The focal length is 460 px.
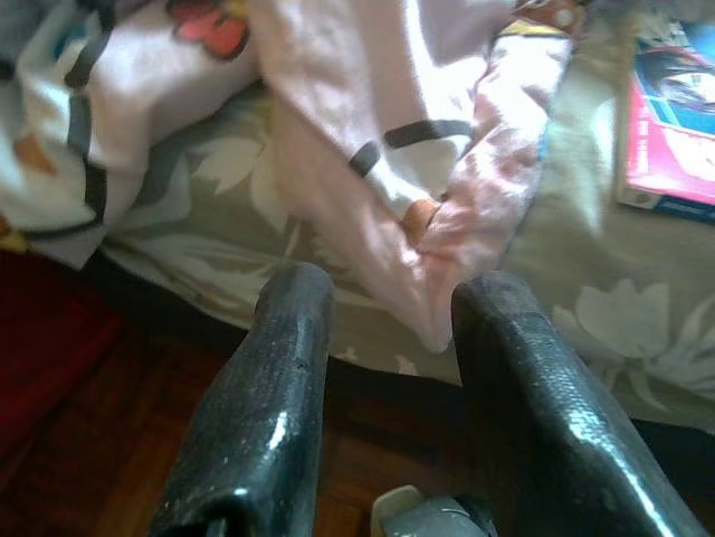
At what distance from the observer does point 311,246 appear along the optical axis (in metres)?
0.274

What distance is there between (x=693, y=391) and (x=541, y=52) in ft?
0.726

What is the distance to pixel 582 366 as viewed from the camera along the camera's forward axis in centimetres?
6.4

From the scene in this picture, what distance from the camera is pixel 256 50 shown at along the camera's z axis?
9.18 inches

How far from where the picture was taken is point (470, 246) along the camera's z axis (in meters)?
0.232

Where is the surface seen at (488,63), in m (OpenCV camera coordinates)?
(0.074, -0.119, 0.263)

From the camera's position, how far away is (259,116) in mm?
261

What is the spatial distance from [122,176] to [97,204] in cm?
2.3

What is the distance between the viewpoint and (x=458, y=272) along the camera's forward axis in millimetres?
234

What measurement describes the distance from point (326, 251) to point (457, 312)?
17.7 cm

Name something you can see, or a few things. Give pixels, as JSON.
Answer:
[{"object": "dark wood floor", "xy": [102, 449]}]

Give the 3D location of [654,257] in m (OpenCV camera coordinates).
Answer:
(0.152, -0.006, 0.234)

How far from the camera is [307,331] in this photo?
71 mm

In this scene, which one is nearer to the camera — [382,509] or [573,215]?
[573,215]

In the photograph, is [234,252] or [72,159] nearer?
[72,159]

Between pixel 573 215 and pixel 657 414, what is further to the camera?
pixel 657 414

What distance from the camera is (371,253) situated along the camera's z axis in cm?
23.5

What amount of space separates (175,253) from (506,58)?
0.250 metres
